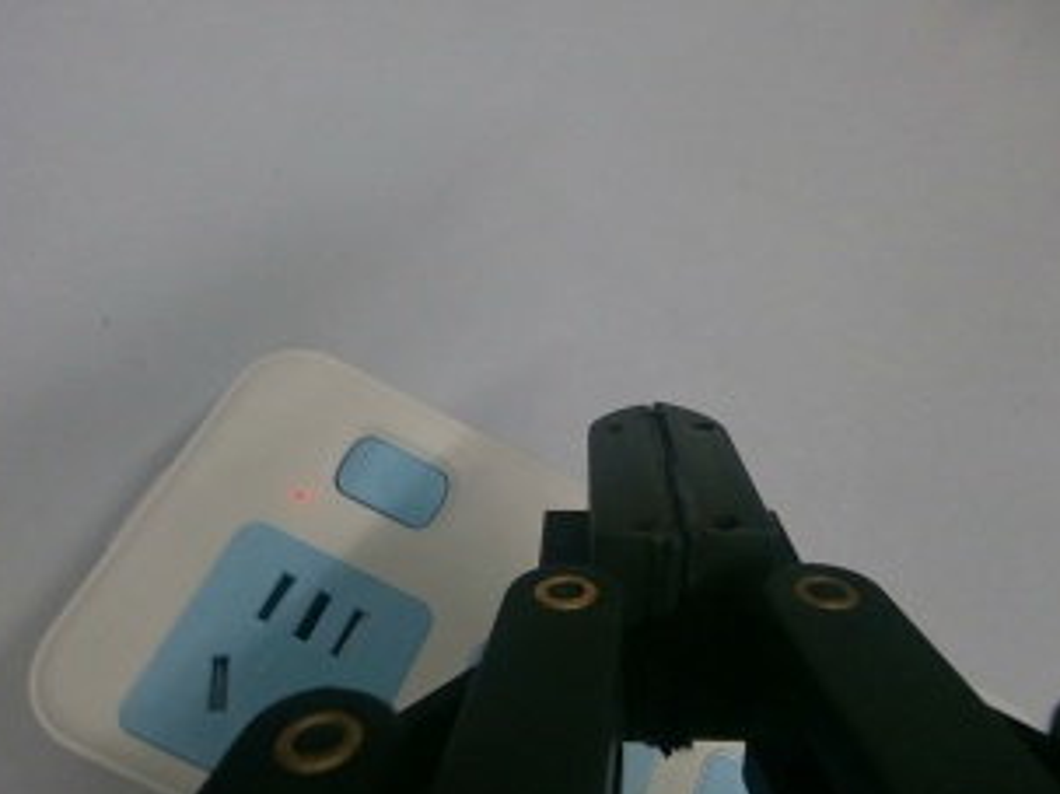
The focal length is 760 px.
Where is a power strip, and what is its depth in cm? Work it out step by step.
Location: (327, 543)
Opposite edges: (160, 790), (429, 406)
Size in the image = sqrt((429 - 160)^2 + (790 - 406)^2) = 469 px
Real size: about 7.1 cm
Depth = focal length * real size / size in the image = 760 * 7.1 / 469 = 11.5 cm
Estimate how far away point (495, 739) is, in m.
0.053
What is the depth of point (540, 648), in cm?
6.3
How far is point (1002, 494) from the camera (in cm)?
19.8
